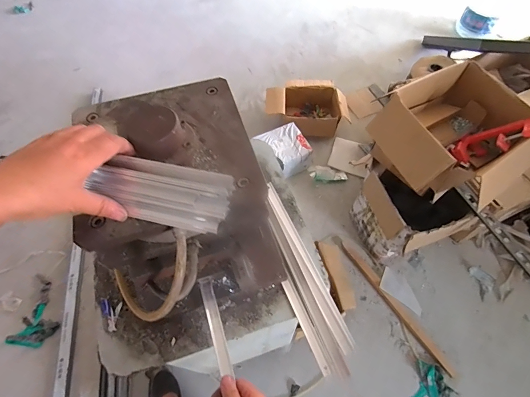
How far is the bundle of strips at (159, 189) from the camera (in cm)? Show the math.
Edges: (86, 178), (228, 210)
Physical size ≈ 16.0 cm
Apparent size = √((228 − 86)² + (210 − 178)²) = 146 px
Focal length ≈ 320 px
Depth = focal length × physical size ÷ apparent size = 320 × 16.0 ÷ 146 = 35.1 cm
